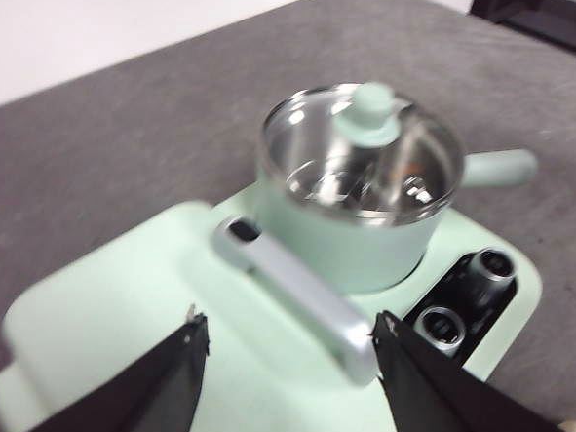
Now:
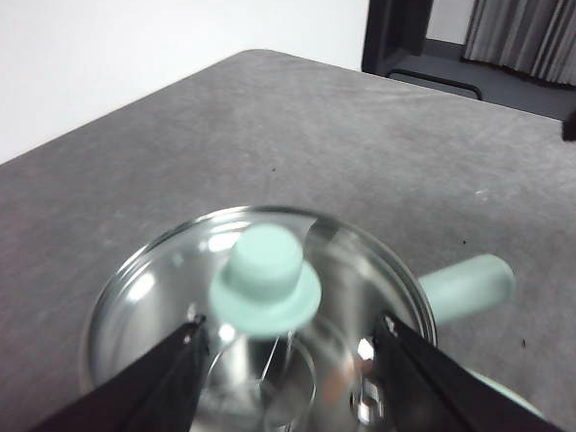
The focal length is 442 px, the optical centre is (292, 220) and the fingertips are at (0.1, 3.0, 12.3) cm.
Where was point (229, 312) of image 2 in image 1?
[346, 132]
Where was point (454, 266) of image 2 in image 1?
[494, 153]
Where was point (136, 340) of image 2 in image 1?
[288, 148]
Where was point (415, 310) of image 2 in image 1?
[455, 164]
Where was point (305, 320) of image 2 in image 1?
[385, 144]
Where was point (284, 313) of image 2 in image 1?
[375, 136]
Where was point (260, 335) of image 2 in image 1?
[360, 145]
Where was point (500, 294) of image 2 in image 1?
[521, 178]
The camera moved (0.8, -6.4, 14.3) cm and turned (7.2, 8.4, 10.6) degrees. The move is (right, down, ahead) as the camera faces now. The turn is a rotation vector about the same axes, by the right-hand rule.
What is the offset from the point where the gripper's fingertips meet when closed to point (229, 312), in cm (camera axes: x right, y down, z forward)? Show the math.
In image 1: (346, 132)
Lens distortion: small
Without the rotation = (346, 132) rotated by (-7.2, -8.4, -10.6) degrees = (269, 186)
Parallax in y = 186 - 312 = -126 px
Pixels from centre = 186 - 220 = -34 px
Depth = (focal length * move down - pixels from centre * move ahead) / parallax = (442 * (-6.4) - (-34) * 14.3) / (-126) = (-2828.8 - (-486.2)) / (-126) = -2342.6 / (-126) = 18.6 cm
Right of the camera = (x - centre x) * depth / focal length = (229 - 292) * 18.6 / 442 = -2.7 cm
Down from the camera = (y - centre y) * depth / focal length = (312 - 220) * 18.6 / 442 = 3.9 cm
Offset = (right, down, depth) - fingertips = (-2.7, 3.9, 18.6) - (0.1, 3.0, 12.3) = (-2.8, 0.9, 6.3) cm
If I closed now, would that point be between the fingertips? no
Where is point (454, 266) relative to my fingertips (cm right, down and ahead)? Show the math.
In image 1: (494, 153)
Lens distortion: small
Without the rotation = (494, 153) rotated by (-7.2, -8.4, -10.6) degrees = (408, 183)
Parallax in y = 183 - 266 = -83 px
Pixels from centre = 183 - 220 = -37 px
Depth = (focal length * move down - pixels from centre * move ahead) / parallax = (442 * (-6.4) - (-37) * 14.3) / (-83) = (-2828.8 - (-529.1)) / (-83) = -2299.7 / (-83) = 27.7 cm
Right of the camera = (x - centre x) * depth / focal length = (454 - 292) * 27.7 / 442 = 10.2 cm
Down from the camera = (y - centre y) * depth / focal length = (266 - 220) * 27.7 / 442 = 2.9 cm
Offset = (right, down, depth) - fingertips = (10.2, 2.9, 27.7) - (0.1, 3.0, 12.3) = (10.1, -0.1, 15.4) cm
If I closed now, would that point be between the fingertips? no
